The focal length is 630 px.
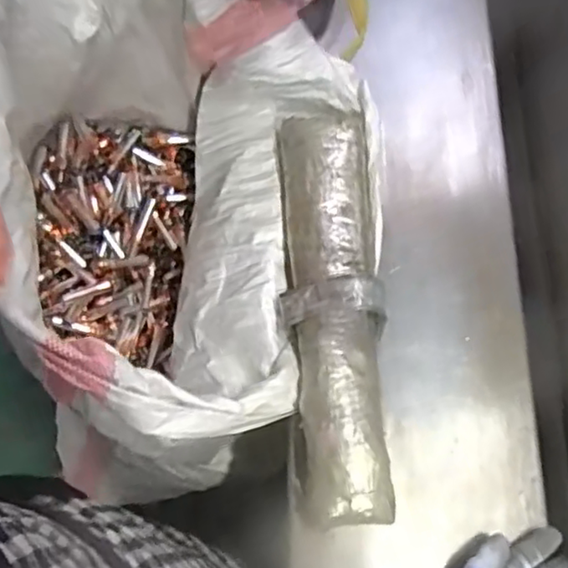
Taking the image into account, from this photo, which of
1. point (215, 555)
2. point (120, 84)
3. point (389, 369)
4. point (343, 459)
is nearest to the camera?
point (343, 459)

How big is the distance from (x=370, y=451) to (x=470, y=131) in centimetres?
41.2

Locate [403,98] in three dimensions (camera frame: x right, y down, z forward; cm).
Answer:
(14.5, -22.3, 76.8)

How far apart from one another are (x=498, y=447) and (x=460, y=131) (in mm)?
368

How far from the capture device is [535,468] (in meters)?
0.61

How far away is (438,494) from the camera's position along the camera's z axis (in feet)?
1.96

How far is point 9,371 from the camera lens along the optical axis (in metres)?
1.34

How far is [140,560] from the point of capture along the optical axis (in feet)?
1.56

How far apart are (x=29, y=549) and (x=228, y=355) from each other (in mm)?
354

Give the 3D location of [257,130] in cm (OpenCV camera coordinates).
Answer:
(-3.2, -18.4, 77.0)

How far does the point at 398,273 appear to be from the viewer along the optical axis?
675 mm

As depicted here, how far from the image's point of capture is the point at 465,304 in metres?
0.68

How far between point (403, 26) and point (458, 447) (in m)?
0.53

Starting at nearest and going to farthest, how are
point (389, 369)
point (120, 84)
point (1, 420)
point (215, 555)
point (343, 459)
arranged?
point (343, 459)
point (389, 369)
point (215, 555)
point (120, 84)
point (1, 420)

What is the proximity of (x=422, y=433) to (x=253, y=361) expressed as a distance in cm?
18.5

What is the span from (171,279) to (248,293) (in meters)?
0.27

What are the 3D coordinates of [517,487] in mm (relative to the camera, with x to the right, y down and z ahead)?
(230, 200, 603)

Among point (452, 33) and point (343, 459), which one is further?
point (452, 33)

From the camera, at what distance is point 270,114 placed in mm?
751

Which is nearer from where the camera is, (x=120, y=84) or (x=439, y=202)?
(x=439, y=202)

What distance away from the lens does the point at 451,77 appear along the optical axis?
78.0 centimetres

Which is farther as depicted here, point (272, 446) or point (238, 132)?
point (272, 446)

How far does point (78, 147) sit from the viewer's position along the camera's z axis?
0.92 metres
